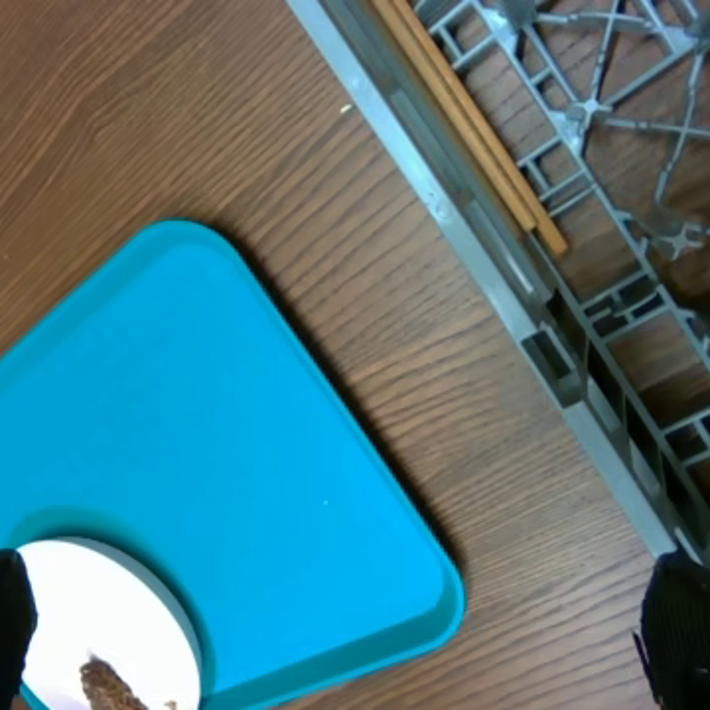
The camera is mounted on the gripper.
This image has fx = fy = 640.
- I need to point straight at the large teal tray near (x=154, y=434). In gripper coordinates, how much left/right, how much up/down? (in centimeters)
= 12.3 to the left / 15.6 down
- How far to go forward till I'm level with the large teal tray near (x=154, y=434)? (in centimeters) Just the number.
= 29.3
